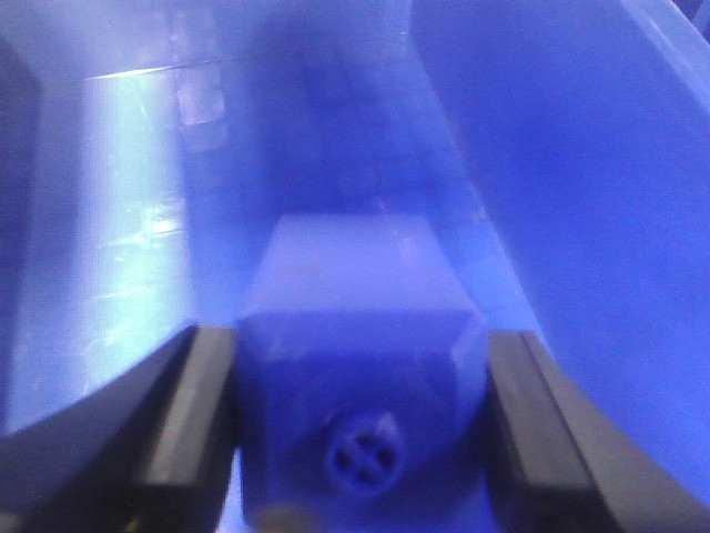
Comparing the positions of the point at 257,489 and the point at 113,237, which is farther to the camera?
the point at 113,237

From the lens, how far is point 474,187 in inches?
14.05

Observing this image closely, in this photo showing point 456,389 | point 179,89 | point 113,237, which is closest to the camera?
point 456,389

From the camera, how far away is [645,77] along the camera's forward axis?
0.20 meters

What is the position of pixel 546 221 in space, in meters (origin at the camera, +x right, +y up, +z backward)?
(0.107, 0.010, -0.285)

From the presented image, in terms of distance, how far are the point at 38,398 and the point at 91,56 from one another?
239mm

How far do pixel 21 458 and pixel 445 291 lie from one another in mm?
65

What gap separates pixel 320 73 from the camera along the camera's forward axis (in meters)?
0.41

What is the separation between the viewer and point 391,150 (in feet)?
1.24

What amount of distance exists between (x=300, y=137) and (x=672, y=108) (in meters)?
0.24

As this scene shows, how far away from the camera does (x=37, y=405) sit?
28.7cm

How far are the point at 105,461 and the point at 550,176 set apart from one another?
9.99 inches

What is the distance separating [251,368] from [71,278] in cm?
27.9

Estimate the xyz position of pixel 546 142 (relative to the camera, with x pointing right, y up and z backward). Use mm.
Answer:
(102, 49, -273)

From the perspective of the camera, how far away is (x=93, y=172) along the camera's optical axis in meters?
0.37

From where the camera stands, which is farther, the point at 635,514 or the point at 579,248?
the point at 579,248

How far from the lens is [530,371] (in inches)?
3.63

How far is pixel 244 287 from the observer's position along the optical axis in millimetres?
322

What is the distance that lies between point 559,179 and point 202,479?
23.8 centimetres

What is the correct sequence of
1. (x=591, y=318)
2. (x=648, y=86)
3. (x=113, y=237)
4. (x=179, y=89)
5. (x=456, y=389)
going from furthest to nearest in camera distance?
(x=179, y=89), (x=113, y=237), (x=591, y=318), (x=648, y=86), (x=456, y=389)

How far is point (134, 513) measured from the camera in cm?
7.0

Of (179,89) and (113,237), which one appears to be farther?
(179,89)

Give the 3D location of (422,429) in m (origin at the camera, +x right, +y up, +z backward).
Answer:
(0.012, -0.029, -0.084)
